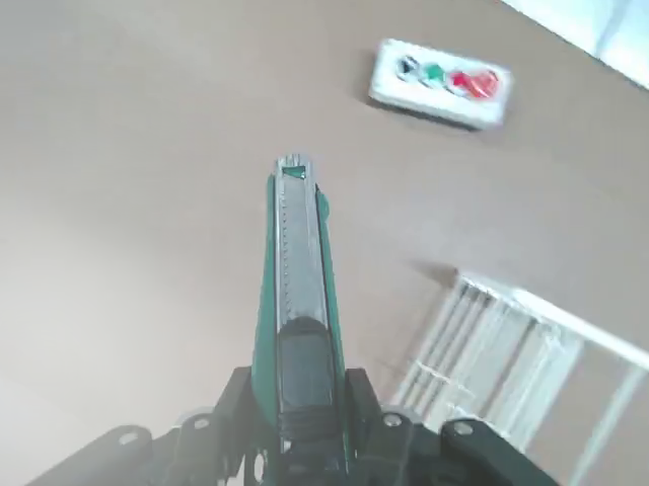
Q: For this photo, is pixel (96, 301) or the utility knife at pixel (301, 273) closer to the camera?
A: the utility knife at pixel (301, 273)
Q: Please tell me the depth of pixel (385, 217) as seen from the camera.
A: about 58.2 centimeters
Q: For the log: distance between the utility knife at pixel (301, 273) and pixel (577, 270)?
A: about 58.0 centimeters
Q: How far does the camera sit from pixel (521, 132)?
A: about 57.8 centimeters
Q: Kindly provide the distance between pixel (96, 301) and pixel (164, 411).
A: about 19.6 centimeters
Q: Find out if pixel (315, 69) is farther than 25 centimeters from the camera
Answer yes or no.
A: yes
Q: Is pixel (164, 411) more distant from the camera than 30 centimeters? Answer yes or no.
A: yes
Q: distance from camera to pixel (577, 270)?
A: about 58.7 centimeters
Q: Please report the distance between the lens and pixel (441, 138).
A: about 57.7 centimeters
